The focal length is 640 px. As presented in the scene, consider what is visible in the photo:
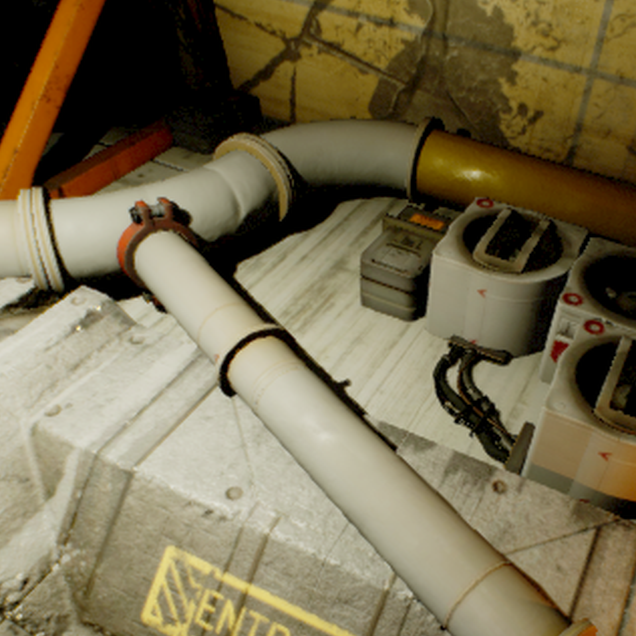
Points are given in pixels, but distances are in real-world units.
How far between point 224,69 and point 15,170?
2.38 m

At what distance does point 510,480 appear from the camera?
3.03 meters

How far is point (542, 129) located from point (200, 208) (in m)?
2.77

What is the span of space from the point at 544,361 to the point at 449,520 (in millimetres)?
1712

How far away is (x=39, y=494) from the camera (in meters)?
3.41

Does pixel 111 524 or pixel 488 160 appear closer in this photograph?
pixel 111 524

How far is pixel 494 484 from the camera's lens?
302 cm

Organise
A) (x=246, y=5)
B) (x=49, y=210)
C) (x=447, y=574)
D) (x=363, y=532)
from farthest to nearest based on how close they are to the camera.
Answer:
(x=246, y=5)
(x=49, y=210)
(x=363, y=532)
(x=447, y=574)

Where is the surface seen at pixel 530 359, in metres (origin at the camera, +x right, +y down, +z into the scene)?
(1.41, 0.28, 4.10)

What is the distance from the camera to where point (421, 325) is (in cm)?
441

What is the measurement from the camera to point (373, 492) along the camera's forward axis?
2.65 meters

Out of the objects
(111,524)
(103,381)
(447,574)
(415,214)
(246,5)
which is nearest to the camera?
(447,574)

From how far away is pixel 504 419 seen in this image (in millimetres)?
3712

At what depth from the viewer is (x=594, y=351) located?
10.8 feet

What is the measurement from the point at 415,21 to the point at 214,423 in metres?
3.69

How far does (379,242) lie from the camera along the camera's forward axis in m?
4.50

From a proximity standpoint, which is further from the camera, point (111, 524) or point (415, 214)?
point (415, 214)

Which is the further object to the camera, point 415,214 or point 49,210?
point 415,214

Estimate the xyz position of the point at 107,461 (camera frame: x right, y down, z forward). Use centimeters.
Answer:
(-100, 73, 330)

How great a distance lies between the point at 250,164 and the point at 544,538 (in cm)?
320

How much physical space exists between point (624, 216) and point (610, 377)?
5.86 feet

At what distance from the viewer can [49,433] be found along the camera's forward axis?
136 inches

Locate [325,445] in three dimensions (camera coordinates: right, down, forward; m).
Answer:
(0.04, 0.59, 2.89)
